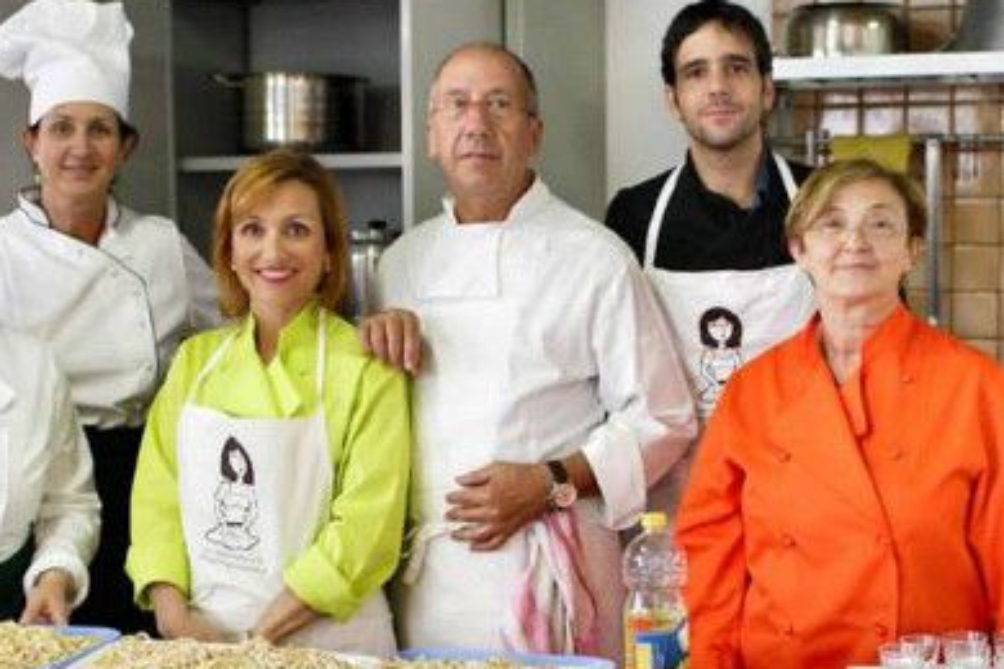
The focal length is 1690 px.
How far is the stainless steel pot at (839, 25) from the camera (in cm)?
332.2
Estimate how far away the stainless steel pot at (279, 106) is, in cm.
376.4
